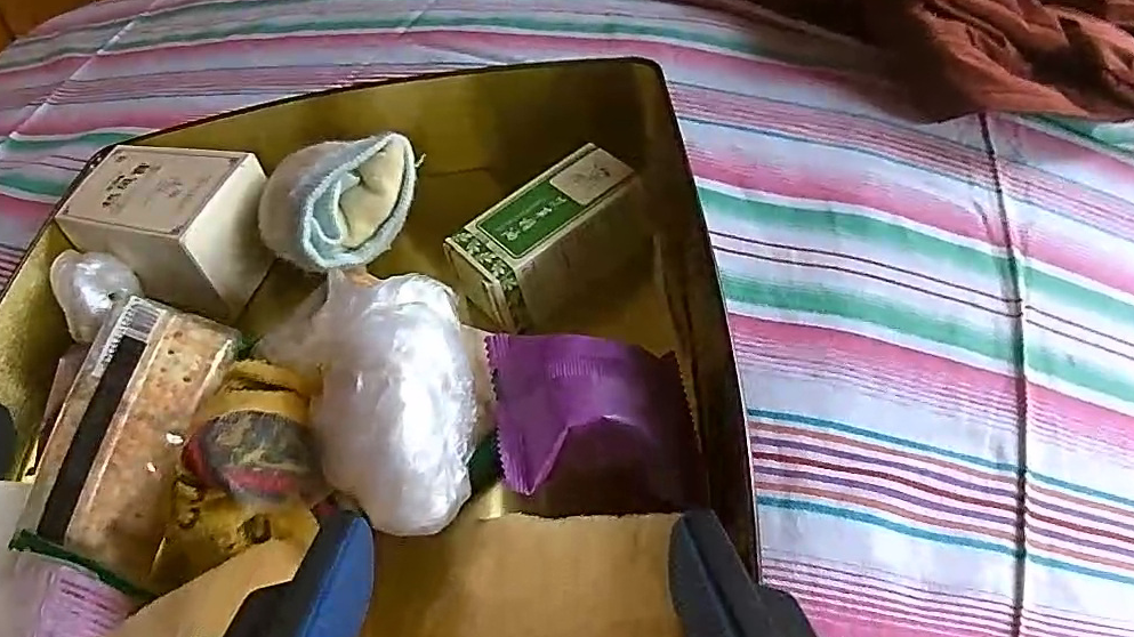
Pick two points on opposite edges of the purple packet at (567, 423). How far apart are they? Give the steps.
Actual size ≈ 5.5 cm
Edge pixels: (497, 429), (689, 413)
Apparent size = √((689 − 497)² + (429 − 413)²) = 193 px
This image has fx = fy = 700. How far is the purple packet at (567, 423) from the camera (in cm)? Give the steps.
Depth = focal length × actual size ÷ apparent size = 700 × 5.5 ÷ 193 = 19.9 cm
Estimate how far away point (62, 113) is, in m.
0.456
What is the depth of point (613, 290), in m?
0.257
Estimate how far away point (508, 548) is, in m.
0.164
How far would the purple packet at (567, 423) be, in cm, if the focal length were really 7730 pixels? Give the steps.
Depth = focal length × actual size ÷ apparent size = 7730 × 5.5 ÷ 193 = 220.3 cm
